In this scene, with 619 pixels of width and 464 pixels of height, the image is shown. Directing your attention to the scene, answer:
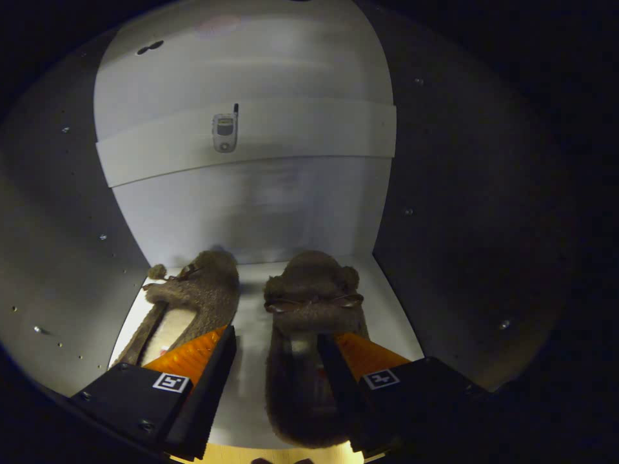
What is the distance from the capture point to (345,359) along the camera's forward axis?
3.52 inches

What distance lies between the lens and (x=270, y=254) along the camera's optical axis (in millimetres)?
274

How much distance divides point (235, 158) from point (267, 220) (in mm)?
90

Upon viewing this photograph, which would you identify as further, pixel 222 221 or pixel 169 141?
pixel 222 221

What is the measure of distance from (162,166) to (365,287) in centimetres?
28.2

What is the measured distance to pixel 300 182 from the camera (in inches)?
8.49

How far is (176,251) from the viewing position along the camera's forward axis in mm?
249

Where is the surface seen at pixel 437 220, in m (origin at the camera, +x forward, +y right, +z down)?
(0.158, 0.111, -0.012)

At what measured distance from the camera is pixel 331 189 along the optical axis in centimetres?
22.6

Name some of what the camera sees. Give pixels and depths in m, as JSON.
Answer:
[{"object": "cabinet floor", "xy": [251, 309], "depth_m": 0.215}, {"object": "shoe cabinet", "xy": [259, 206], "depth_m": 0.227}, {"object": "pale rail", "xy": [311, 132], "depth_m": 0.183}]

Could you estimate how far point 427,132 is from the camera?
0.141 metres

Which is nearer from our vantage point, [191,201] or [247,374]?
[247,374]

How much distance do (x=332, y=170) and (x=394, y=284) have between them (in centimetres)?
16.7

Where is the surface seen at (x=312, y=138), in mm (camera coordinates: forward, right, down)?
(187, 6, -104)

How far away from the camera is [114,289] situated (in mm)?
165

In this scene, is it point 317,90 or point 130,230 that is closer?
point 317,90

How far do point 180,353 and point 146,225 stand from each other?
0.212m

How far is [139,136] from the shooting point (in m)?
0.145
